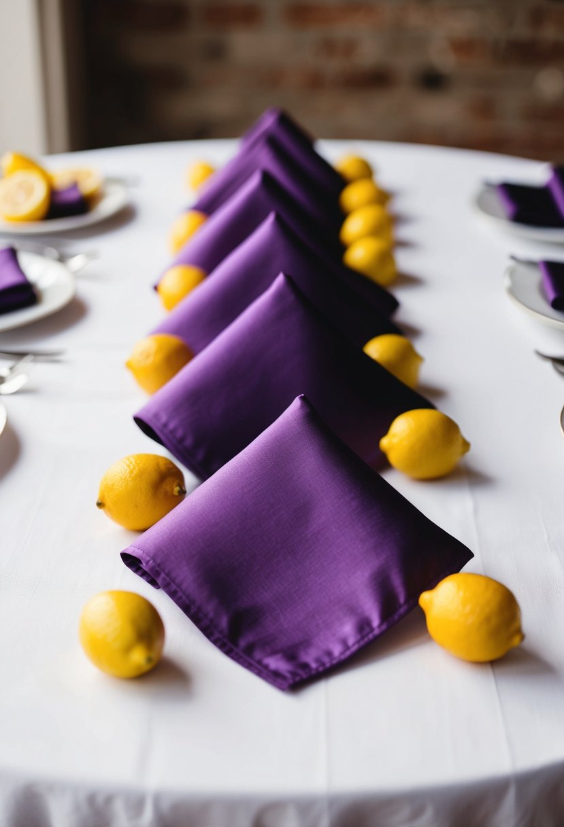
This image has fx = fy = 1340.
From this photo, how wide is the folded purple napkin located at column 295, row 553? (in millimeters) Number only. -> 269
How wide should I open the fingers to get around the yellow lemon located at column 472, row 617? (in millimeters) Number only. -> 64
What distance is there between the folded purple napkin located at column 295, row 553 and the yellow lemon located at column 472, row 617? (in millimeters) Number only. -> 152
